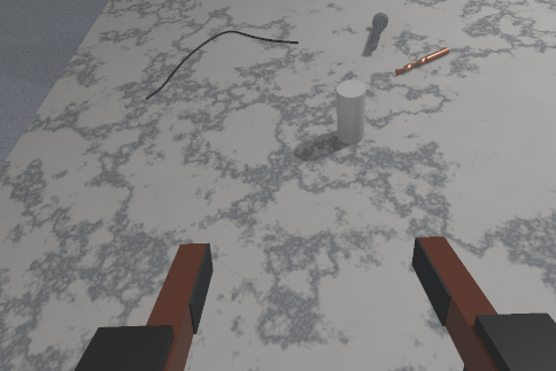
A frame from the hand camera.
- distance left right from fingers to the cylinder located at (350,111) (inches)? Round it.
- right by 2 inches
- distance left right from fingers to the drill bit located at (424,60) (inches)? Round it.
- right by 7 inches
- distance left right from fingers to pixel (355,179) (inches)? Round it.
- right by 2 inches
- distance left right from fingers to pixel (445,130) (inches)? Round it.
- right by 6 inches
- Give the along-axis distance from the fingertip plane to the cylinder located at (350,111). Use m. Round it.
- 0.23 metres
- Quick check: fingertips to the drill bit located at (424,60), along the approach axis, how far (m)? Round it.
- 0.36 metres
